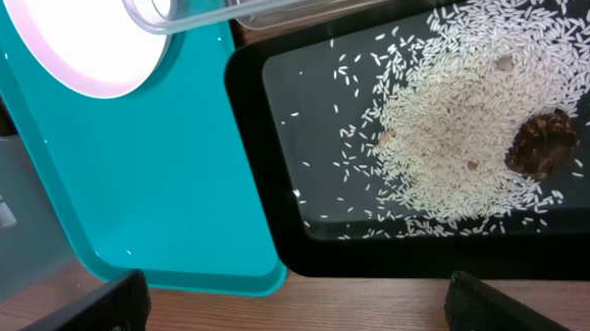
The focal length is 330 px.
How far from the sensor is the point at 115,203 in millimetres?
387

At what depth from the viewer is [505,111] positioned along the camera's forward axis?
212 mm

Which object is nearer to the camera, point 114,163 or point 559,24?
point 559,24

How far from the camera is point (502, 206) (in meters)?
0.235

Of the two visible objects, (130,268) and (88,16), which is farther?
(130,268)

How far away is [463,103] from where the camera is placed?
0.220 m

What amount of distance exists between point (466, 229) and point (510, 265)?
0.036 m

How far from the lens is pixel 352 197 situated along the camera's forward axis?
277 millimetres

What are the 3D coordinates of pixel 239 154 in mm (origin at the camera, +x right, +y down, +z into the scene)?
(-50, -10, 301)

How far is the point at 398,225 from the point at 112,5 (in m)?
0.310

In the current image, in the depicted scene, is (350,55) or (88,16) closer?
(350,55)

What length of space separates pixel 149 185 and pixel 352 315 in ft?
0.818

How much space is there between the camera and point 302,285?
329 millimetres

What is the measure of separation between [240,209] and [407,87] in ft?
0.616

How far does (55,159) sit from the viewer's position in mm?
397

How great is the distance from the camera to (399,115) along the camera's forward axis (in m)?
0.238

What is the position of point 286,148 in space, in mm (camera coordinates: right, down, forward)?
(-7, -15, 281)

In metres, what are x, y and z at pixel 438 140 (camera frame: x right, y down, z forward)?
(0.102, -0.018, 0.233)

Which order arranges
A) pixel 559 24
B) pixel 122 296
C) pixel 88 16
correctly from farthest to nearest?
pixel 88 16
pixel 559 24
pixel 122 296

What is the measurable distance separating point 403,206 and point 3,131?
0.476 m

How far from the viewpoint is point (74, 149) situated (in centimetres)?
37.8

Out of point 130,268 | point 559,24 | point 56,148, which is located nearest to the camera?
point 559,24

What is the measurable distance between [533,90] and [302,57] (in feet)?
0.504
